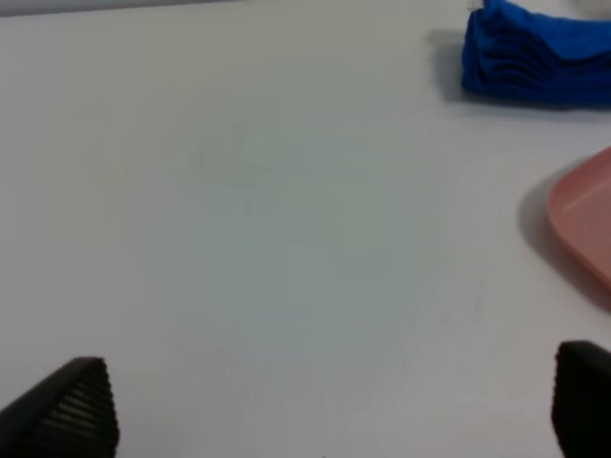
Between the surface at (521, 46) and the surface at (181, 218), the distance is 298 millimetres.
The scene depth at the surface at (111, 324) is 380 millimetres.
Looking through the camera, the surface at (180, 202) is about 428 millimetres away.
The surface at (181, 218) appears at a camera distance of 420 millimetres.
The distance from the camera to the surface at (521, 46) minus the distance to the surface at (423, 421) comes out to 132 millimetres.
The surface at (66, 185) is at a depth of 444 millimetres.
